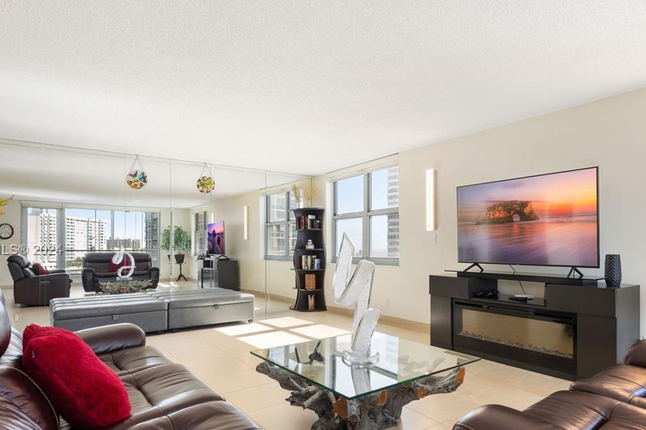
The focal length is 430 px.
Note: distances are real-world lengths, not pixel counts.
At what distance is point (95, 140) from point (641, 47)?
218 inches

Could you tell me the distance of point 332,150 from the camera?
5799mm

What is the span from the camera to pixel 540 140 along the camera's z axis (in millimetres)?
4130

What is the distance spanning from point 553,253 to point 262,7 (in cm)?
304

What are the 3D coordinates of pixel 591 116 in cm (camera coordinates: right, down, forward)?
(246, -89, 374)

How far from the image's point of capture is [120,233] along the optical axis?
20.1 ft

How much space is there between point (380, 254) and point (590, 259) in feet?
10.5

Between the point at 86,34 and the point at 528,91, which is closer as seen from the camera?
the point at 86,34

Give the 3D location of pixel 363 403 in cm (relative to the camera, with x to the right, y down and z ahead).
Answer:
(23, 102, 222)

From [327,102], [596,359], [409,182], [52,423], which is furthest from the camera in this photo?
[409,182]

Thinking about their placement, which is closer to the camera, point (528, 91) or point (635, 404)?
point (635, 404)

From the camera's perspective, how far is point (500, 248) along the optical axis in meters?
4.09

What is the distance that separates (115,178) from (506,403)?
5.70 meters

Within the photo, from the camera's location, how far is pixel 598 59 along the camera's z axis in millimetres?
2926

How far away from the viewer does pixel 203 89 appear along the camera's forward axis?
12.3ft

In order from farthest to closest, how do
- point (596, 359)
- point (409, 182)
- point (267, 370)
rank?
point (409, 182), point (596, 359), point (267, 370)

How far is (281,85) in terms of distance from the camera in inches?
143

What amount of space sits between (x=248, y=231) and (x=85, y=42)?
4.92 m

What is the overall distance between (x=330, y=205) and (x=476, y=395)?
15.5 feet

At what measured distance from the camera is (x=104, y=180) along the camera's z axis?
6298mm

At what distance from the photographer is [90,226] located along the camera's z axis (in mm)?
5989

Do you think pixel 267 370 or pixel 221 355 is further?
pixel 221 355

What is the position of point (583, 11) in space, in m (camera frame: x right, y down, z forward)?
(1.48, -1.14, 2.36)
